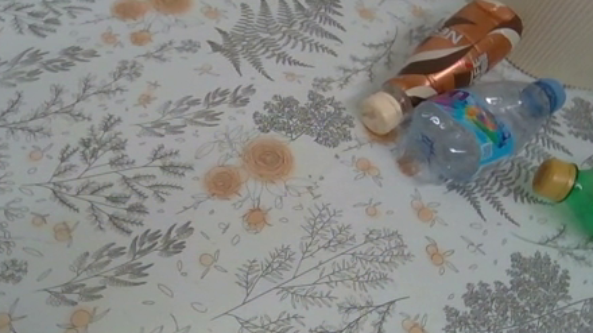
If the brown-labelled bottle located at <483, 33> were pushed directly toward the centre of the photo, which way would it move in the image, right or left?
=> left
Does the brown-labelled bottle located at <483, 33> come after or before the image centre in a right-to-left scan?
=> before
